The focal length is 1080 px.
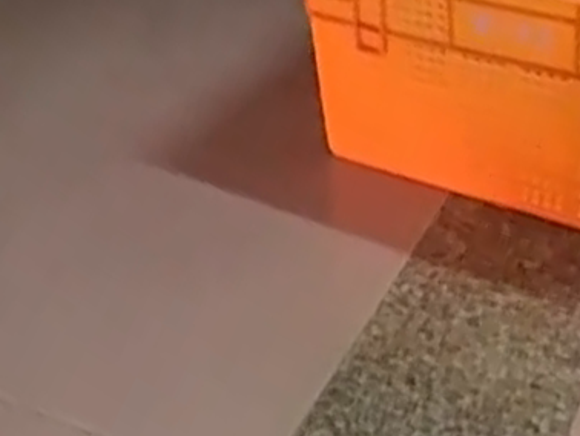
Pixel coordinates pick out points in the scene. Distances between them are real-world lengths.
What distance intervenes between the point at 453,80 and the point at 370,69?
116 millimetres

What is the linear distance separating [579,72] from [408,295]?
1.052 ft

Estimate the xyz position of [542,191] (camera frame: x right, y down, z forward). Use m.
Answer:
(0.314, -0.033, 1.334)

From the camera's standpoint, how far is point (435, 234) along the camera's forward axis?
4.518 feet

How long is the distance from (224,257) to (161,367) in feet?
0.678

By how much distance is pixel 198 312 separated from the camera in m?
1.671

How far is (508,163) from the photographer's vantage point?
134.0 centimetres

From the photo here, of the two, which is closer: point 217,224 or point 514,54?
point 514,54

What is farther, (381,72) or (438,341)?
(381,72)

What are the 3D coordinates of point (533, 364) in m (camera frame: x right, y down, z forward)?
(0.257, 0.155, 1.144)

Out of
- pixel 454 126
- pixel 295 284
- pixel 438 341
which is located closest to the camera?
pixel 438 341

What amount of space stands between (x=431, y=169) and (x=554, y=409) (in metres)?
0.406

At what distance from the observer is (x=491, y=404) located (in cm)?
110.9

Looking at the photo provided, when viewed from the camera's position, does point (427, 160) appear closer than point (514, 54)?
No

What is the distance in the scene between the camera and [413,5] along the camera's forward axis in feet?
4.077

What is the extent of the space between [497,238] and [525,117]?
0.169m

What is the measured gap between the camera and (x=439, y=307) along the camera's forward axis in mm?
1245

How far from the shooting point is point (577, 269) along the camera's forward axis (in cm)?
130.0

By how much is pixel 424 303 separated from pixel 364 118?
0.938 feet

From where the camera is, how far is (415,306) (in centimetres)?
125.0

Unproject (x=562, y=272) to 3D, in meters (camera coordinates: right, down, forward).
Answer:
(0.321, 0.065, 1.269)

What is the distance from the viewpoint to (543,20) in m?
1.152

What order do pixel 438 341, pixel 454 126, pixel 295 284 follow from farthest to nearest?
pixel 295 284 > pixel 454 126 > pixel 438 341
